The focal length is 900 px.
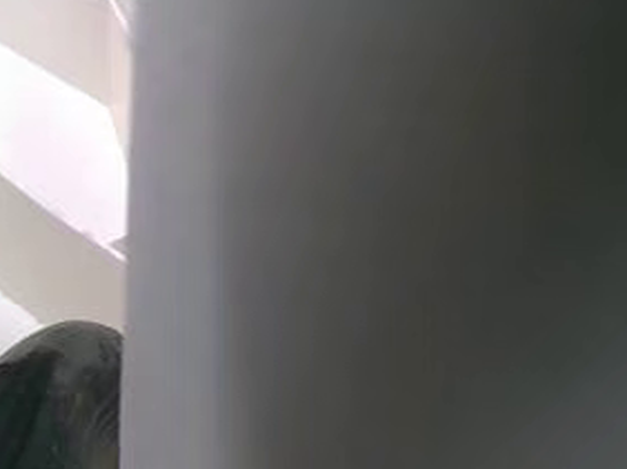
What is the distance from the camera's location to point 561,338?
0.105 meters

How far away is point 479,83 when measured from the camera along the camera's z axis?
0.381ft

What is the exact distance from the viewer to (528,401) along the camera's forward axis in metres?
0.103

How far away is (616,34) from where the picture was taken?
0.109 m

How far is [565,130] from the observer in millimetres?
110

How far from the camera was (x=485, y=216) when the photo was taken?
11.2 centimetres

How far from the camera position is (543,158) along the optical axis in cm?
11.1

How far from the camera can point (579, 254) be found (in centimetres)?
10.7
